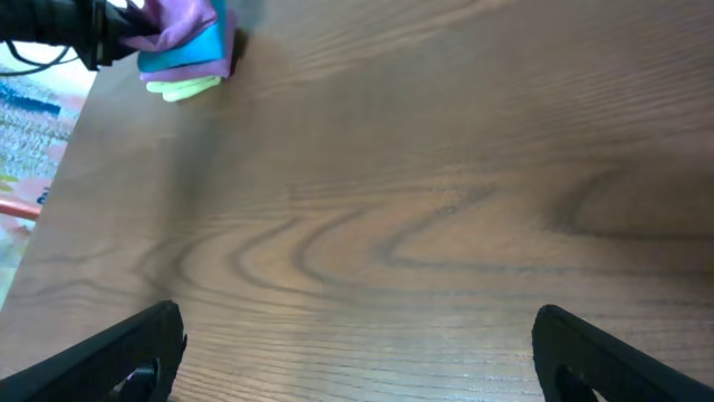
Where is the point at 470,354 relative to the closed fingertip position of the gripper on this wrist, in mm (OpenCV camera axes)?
(80, 72, 153)

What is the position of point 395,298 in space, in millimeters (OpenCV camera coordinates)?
(34, 80, 291)

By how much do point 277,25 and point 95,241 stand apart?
480 millimetres

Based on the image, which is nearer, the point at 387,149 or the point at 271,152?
the point at 387,149

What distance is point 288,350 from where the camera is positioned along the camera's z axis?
330 mm

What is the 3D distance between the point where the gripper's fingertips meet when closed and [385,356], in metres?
0.206

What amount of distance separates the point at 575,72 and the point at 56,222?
3.065ft

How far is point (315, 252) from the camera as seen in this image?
35.2 cm

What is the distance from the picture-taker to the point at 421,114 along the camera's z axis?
34.1cm

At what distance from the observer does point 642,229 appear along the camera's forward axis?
220 millimetres

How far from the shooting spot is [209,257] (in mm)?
438

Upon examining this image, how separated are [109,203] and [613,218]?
72.9cm

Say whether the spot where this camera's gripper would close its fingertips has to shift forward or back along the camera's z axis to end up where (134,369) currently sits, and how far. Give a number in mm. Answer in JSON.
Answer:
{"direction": "back", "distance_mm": 18}

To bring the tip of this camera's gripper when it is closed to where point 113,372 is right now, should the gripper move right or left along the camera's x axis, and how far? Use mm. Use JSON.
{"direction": "left", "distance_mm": 47}

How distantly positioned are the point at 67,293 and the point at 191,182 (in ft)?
1.084

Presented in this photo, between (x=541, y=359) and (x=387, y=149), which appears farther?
(x=387, y=149)

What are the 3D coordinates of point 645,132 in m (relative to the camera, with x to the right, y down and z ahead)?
(0.193, -0.044, 0.237)

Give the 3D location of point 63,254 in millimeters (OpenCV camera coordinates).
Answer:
(-549, 103, 677)

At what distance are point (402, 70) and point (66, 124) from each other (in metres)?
1.180

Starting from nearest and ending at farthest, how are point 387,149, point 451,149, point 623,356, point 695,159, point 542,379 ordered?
point 623,356 < point 542,379 < point 695,159 < point 451,149 < point 387,149

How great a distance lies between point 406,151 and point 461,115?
5.7 cm

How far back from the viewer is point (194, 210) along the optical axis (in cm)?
49.0

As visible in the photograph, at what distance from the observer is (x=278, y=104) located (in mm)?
470

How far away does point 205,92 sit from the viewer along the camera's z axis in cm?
59.0

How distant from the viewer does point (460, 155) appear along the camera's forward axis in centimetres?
30.4

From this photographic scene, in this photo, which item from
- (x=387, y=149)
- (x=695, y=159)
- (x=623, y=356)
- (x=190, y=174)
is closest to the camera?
(x=623, y=356)
